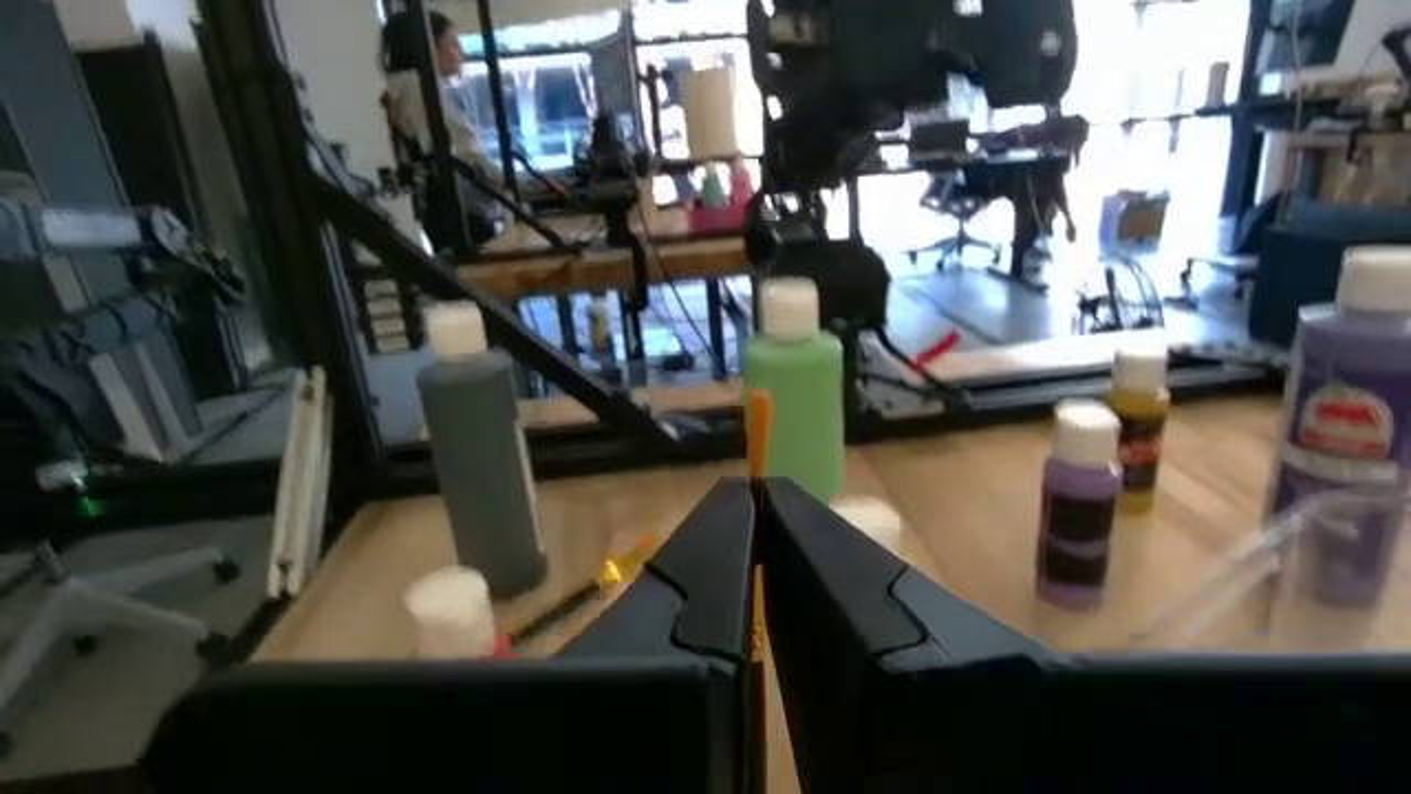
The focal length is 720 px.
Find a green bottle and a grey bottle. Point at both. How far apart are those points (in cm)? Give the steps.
Green bottle: pixel (790, 351), depth ≈ 34.5 cm
Grey bottle: pixel (468, 382), depth ≈ 35.7 cm
Difference in the image plane ≈ 15.9 cm
Depth difference = 35.7 - 34.5 = 1.2 cm
Total distance = sqrt(difference in the image plane^2 + depth difference^2) = sqrt(15.9^2 + 1.2^2) = 15.9 cm
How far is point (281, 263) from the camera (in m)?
0.461
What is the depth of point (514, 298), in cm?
145.1
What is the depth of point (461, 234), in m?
1.555
